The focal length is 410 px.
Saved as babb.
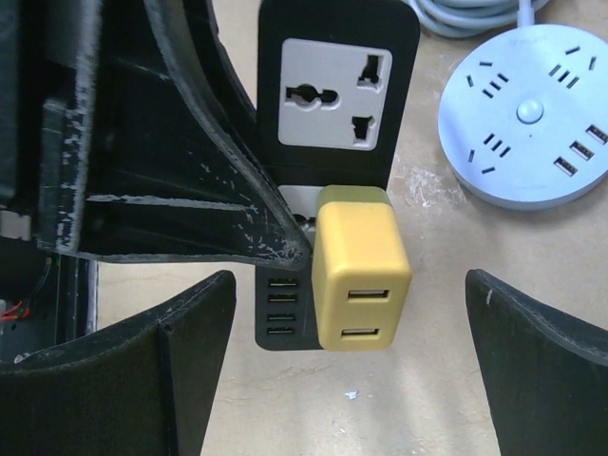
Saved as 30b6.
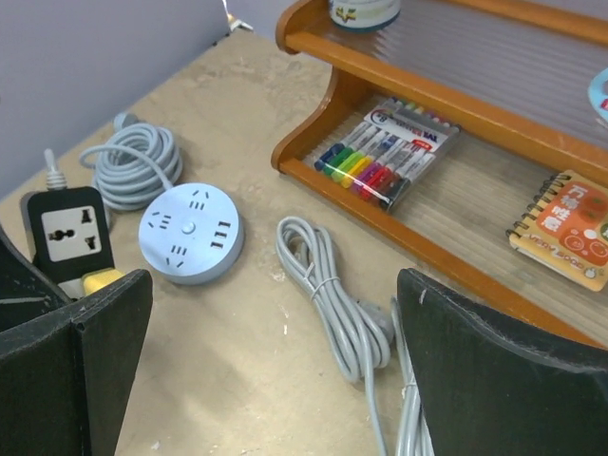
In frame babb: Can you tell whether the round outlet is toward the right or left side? Right.
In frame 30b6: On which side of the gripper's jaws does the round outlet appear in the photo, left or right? Left.
